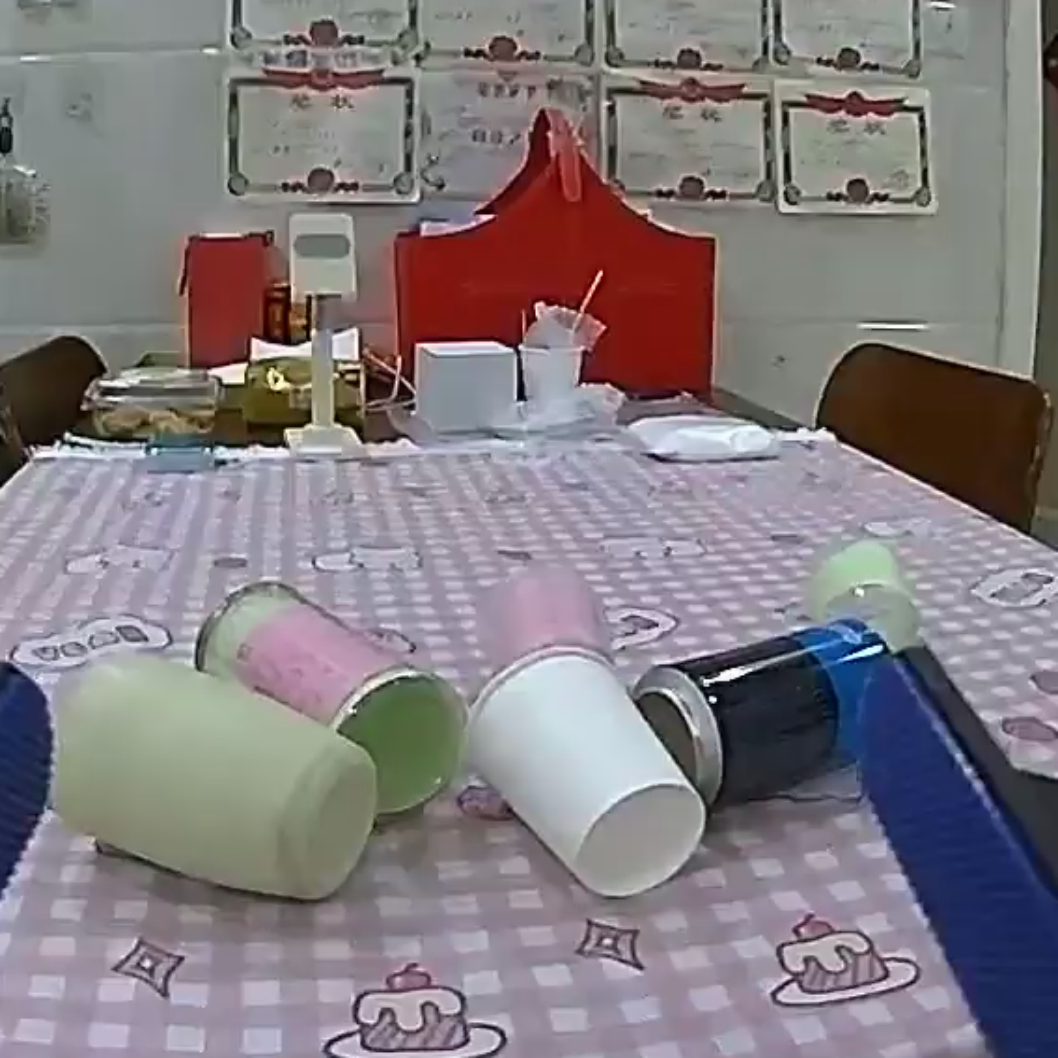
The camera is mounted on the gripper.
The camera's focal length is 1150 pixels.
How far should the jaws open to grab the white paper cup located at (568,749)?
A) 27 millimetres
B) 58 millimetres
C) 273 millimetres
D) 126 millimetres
B

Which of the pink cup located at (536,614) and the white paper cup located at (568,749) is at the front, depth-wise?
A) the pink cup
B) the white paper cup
B

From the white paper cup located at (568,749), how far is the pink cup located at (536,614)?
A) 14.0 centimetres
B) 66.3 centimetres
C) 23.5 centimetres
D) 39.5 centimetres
A

